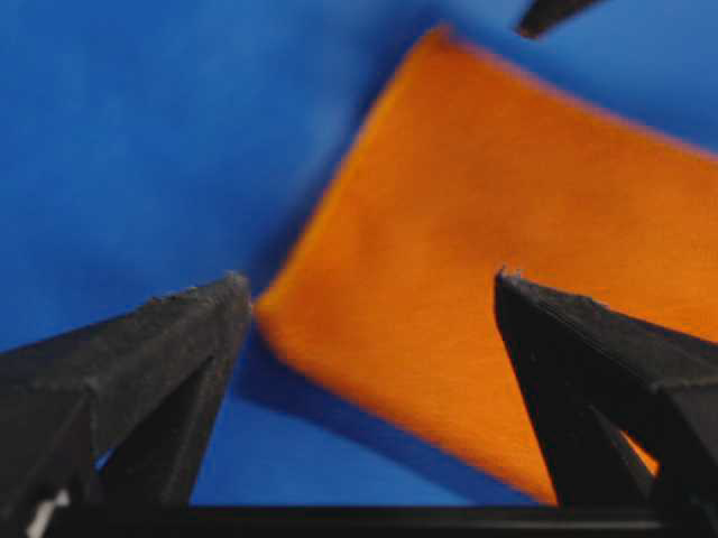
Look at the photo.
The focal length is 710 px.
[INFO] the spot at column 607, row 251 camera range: 0.253 meters
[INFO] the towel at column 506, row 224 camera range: 0.258 meters
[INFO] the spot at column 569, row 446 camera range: 0.120 meters
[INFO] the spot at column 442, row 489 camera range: 0.219 meters
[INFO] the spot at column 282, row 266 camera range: 0.251 meters
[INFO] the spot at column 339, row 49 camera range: 0.302 meters
